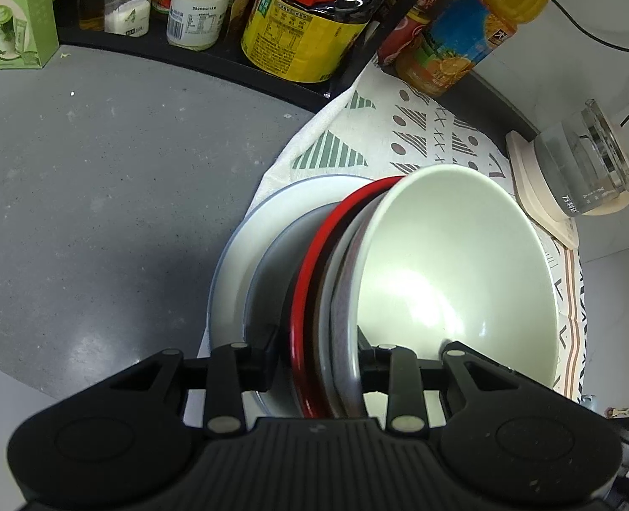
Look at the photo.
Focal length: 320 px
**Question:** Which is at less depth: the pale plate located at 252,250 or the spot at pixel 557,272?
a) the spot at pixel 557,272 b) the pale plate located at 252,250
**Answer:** b

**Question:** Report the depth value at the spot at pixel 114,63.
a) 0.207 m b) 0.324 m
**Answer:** a

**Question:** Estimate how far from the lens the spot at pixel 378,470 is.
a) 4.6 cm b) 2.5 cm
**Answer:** a

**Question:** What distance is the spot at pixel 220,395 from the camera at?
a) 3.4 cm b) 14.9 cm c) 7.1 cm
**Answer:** c

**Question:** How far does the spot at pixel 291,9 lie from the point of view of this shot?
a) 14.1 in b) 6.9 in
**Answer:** b

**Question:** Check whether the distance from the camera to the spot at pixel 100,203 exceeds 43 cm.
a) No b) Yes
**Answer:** a

